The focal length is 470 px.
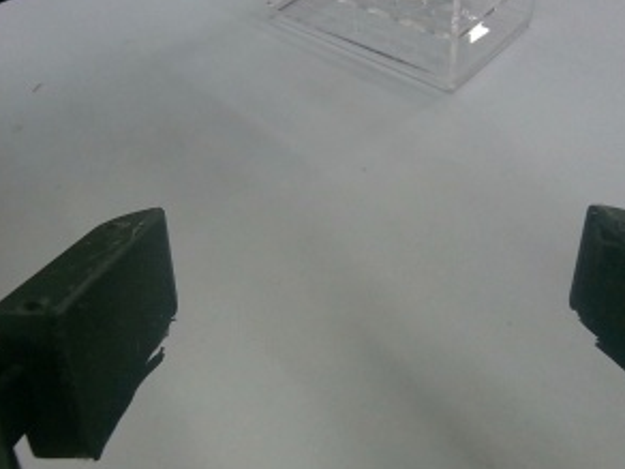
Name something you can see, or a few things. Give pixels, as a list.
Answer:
- clear rack (399, 18)

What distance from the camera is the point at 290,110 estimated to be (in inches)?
10.24

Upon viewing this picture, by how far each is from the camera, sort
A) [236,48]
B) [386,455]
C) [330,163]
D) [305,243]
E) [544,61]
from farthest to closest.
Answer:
[236,48] > [544,61] > [330,163] > [305,243] > [386,455]

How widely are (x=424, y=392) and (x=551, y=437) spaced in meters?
0.041

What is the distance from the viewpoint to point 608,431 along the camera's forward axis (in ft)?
0.459

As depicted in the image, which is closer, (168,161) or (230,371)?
(230,371)

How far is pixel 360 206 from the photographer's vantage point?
21.1 centimetres

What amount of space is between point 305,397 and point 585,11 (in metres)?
0.279

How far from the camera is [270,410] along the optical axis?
0.534ft

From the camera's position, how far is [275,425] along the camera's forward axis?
0.522ft

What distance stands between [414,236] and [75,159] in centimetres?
19.0

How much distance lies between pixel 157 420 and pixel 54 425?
107 millimetres

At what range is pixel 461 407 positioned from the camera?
0.498ft

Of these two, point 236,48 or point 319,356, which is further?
point 236,48

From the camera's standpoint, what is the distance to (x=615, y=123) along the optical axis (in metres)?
0.215

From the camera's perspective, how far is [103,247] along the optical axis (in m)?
0.081

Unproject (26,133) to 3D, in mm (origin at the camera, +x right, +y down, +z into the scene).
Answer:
(-169, -60, 284)

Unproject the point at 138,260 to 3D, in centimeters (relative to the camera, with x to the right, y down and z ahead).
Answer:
(-3.0, 0.4, 8.3)
